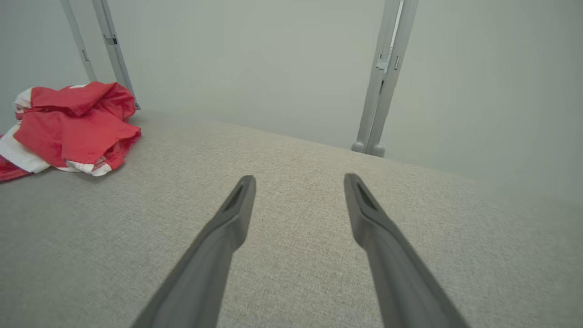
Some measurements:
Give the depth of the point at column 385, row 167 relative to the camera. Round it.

0.37 metres

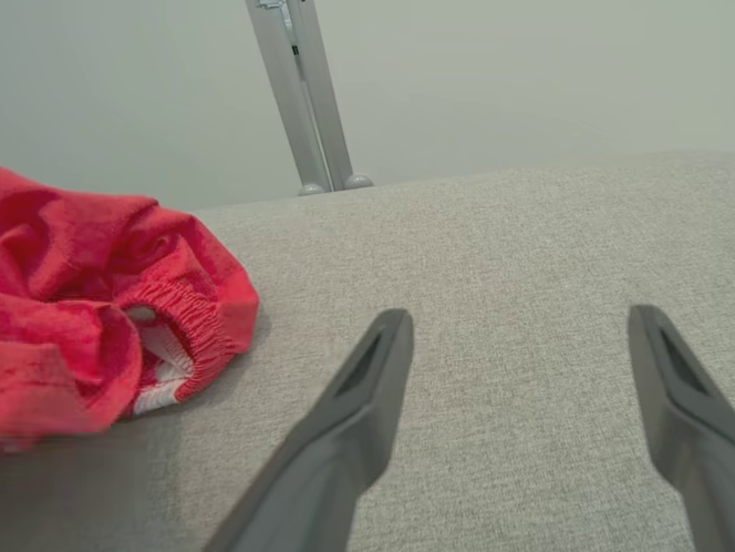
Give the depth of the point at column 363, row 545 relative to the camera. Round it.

0.19 metres

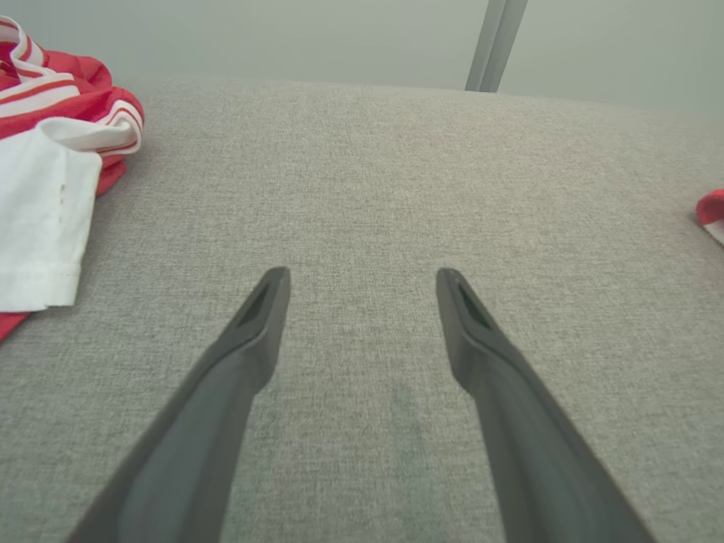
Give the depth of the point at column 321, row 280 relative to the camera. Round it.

0.16 metres

